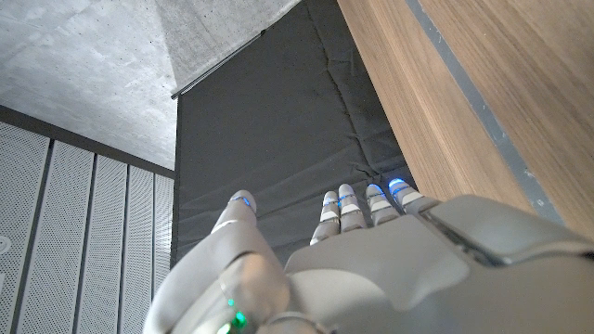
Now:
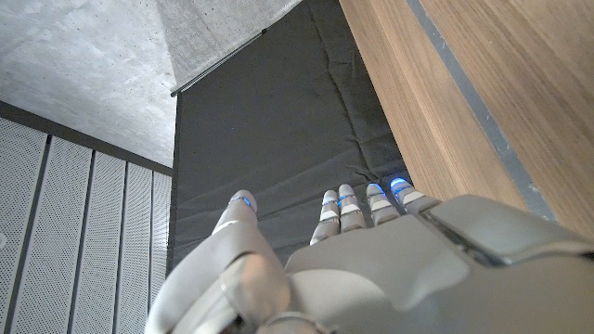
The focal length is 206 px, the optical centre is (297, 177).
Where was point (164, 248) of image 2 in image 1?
[167, 248]
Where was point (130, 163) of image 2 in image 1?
[131, 166]
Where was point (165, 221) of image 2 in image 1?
[168, 222]
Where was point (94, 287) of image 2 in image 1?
[97, 287]
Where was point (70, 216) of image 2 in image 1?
[74, 218]
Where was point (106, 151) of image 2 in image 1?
[108, 155]
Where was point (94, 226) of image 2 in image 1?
[97, 227]
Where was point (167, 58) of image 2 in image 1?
[167, 61]
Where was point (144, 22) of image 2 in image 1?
[144, 26]
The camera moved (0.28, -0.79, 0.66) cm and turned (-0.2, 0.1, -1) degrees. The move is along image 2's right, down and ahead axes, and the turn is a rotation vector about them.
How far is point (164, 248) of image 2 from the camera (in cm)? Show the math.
In image 1: (167, 248)
Lens distortion: small, but non-square pixels can throw off triangulation
Estimated depth ≈ 157.4 cm
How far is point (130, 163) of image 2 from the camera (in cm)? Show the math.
In image 1: (131, 166)
Lens distortion: small
Without the rotation = (131, 166) rotated by (0.2, -0.1, 1) degrees = (131, 162)
Shift in x = 131 - 130 = 1 px, too small to triangulate
Estimated depth ≈ 151.5 cm
